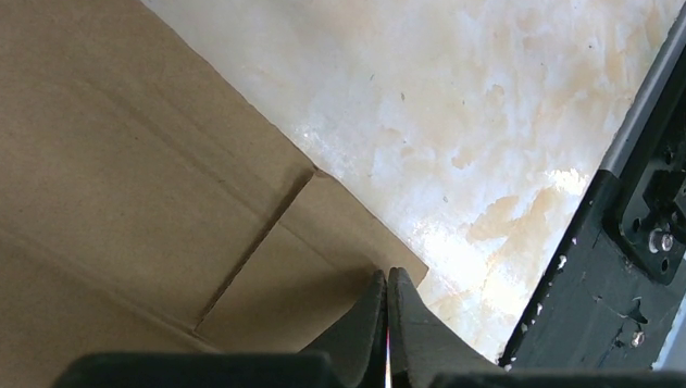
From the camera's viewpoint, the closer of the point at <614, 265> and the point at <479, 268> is the point at <479, 268>.
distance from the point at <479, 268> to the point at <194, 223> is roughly 11 centimeters
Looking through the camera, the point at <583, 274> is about 21 centimeters away.
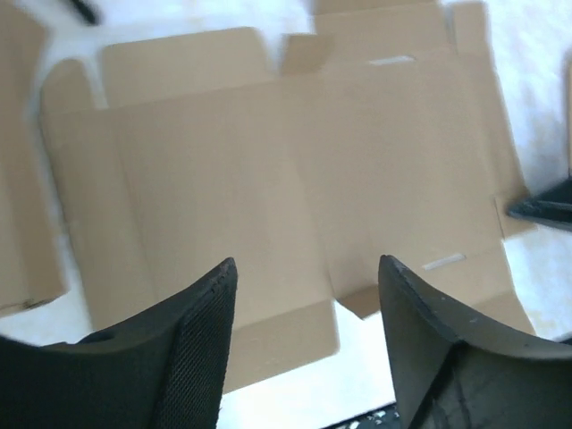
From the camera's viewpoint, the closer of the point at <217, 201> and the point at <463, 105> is the point at <217, 201>.
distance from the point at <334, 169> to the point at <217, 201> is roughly 14 centimeters
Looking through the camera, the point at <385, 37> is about 47 centimeters away.
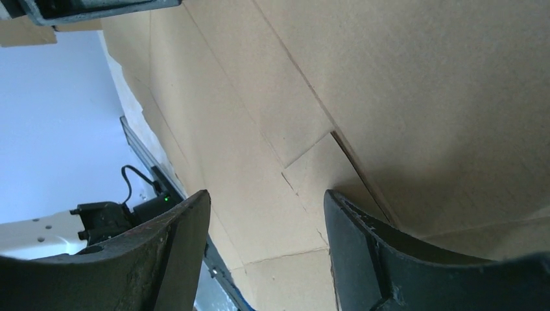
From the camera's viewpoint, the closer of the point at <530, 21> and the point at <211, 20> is the point at <530, 21>.
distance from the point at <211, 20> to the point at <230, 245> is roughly 25 centimeters
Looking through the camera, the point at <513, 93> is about 8 centimeters away.
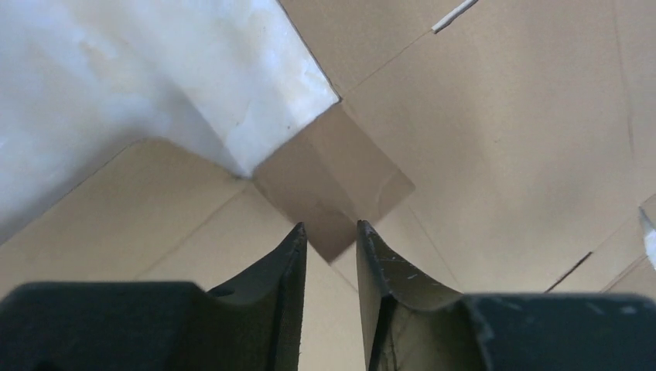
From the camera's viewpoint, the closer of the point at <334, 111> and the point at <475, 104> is the point at <334, 111>.
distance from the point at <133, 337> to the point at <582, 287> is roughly 39 centimeters
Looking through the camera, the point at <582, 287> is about 31 centimeters away.
